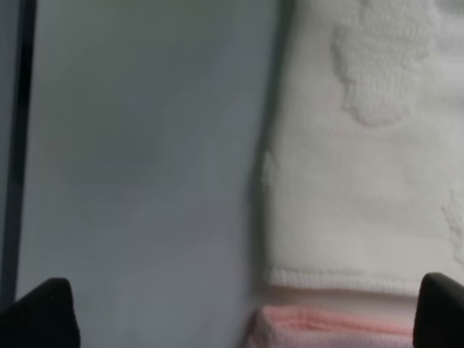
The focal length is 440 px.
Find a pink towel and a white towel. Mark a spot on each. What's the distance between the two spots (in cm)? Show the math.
Pink towel: pixel (288, 326), depth ≈ 14.6 cm
White towel: pixel (365, 166), depth ≈ 14.3 cm
Gap across the image ≈ 5.8 cm
Depth gap = 14.6 − 14.3 = 0.3 cm
Straight-line distance = √(gap across the image² + depth gap²) = √(5.8² + 0.3²) = 5.8 cm
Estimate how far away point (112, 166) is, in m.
0.15
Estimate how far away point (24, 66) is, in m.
0.14
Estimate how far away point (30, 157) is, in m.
0.15
